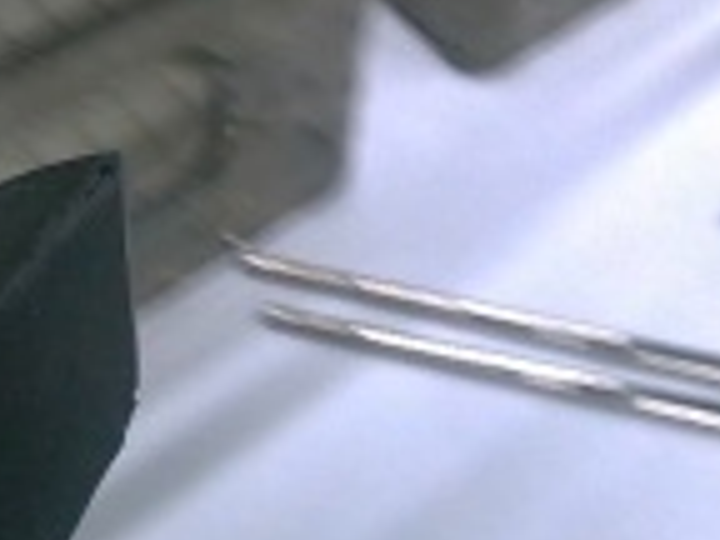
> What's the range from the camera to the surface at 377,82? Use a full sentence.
The distance between the camera and the surface at 377,82 comes out to 23.4 centimetres.
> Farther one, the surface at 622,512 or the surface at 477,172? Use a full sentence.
Out of the surface at 622,512 and the surface at 477,172, the one further from the camera is the surface at 477,172.
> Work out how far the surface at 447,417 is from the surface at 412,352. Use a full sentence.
In the real scene, the surface at 447,417 and the surface at 412,352 are separated by 1.4 centimetres, point to point.
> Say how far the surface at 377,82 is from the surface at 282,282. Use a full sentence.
The actual distance between the surface at 377,82 and the surface at 282,282 is close to 5.4 centimetres.
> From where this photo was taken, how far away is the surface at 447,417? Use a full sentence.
The surface at 447,417 lies at roughly 19.5 centimetres from the camera.
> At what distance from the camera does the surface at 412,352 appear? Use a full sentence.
The surface at 412,352 is at a depth of 20.1 centimetres.
